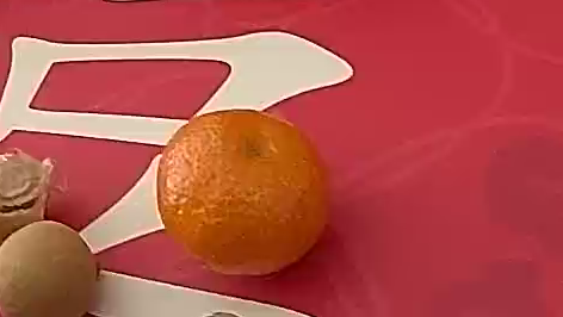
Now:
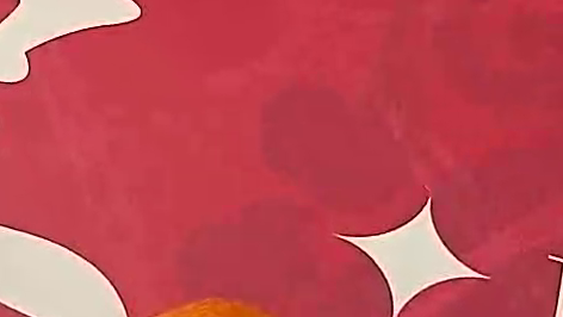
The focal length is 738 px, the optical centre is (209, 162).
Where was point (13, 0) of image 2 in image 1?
[223, 68]
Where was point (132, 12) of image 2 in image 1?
[345, 71]
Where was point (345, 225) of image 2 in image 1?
out of view
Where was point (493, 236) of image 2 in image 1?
out of view
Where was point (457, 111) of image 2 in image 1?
out of view
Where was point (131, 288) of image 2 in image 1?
out of view
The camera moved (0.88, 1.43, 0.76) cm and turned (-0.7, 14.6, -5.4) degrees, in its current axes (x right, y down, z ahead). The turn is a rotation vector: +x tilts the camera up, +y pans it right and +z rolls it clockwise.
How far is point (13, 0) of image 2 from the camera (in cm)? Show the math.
Match in image 1: (223, 68)
Lens distortion: too large to triangulate
Estimated depth ≈ 20.5 cm
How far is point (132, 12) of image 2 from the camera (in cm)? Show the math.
Match in image 1: (345, 71)
Lens distortion: small
Corrected for the turn = (345, 71) rotated by (0.7, -14.6, 5.4) degrees = (164, 67)
Shift in y = 67 - 12 = 55 px
Pixels from centre = 67 - 162 = -95 px
Depth = (focal length × move down - pixels from centre × move ahead) / shift = (738 × 1.43 - (-95) × 0.76) / 55 = (1055.34 - (-72.2)) / 55 = 1127.54 / 55 = 20.5 cm
